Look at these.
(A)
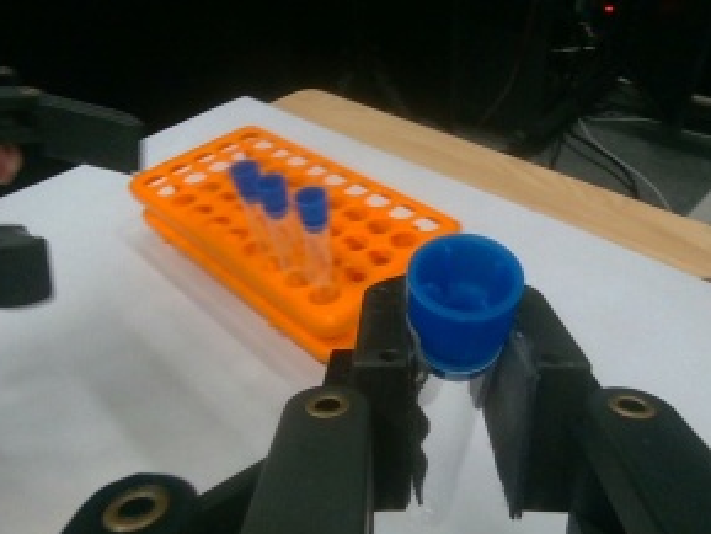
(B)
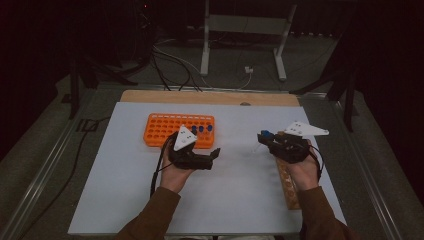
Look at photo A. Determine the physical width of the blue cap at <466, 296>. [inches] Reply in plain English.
Measured across, the blue cap at <466, 296> comes to 0.6 inches.
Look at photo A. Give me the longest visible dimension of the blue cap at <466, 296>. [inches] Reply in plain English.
At full length, the blue cap at <466, 296> measures close to 0.9 inches.
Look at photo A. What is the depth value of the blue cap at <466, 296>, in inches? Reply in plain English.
The depth of the blue cap at <466, 296> is 3.4 inches.
